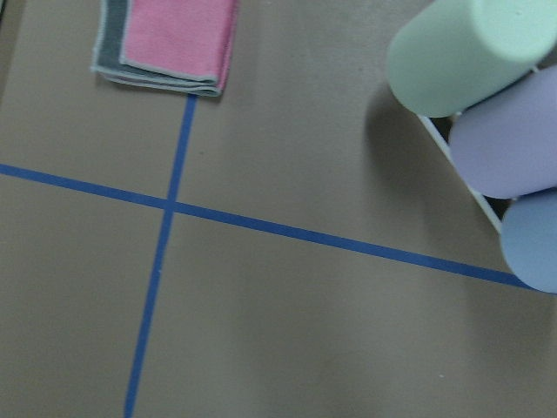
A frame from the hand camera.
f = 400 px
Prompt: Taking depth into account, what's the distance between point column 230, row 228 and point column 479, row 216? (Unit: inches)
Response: Approximately 9.0 in.

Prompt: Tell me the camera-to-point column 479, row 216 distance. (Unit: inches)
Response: Approximately 14.3 in.

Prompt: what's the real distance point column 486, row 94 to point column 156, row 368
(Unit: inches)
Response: Approximately 14.2 in.

